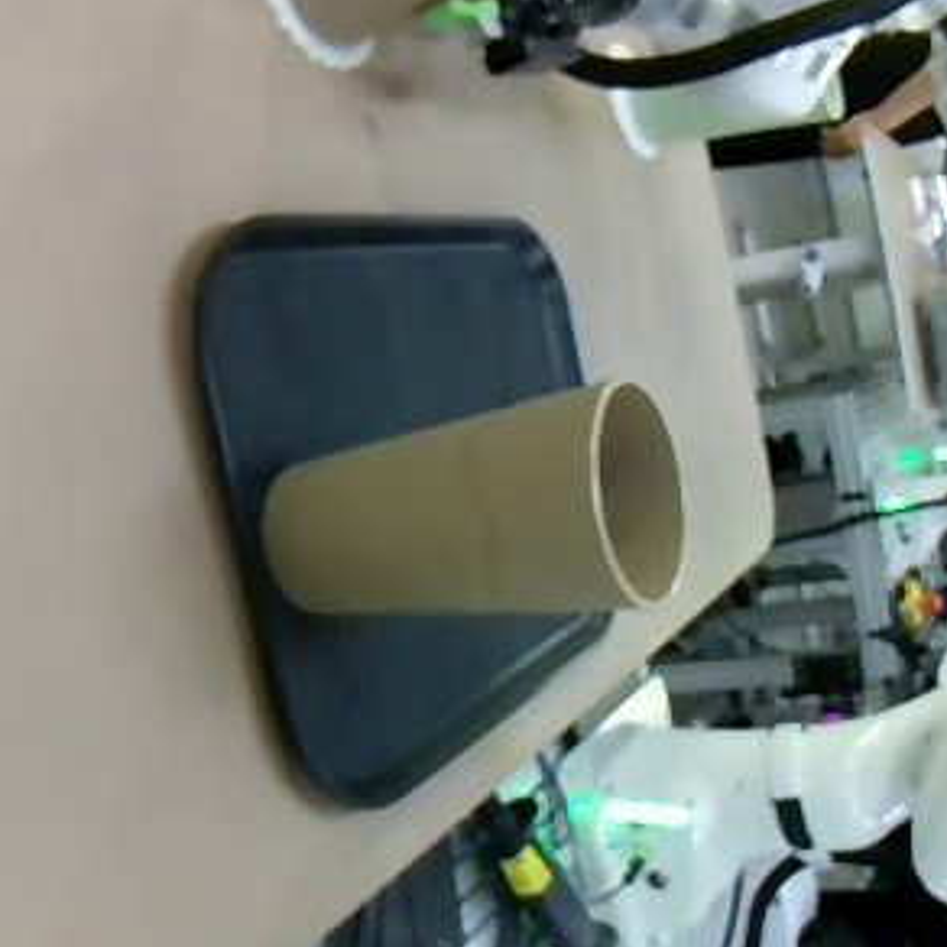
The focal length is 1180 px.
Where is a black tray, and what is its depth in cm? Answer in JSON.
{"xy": [345, 329], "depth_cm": 54.4}
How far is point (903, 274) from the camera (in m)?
2.089
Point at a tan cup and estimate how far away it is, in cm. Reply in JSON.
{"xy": [533, 507], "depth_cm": 40.6}
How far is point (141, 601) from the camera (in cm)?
42.3
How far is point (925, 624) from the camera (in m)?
2.328
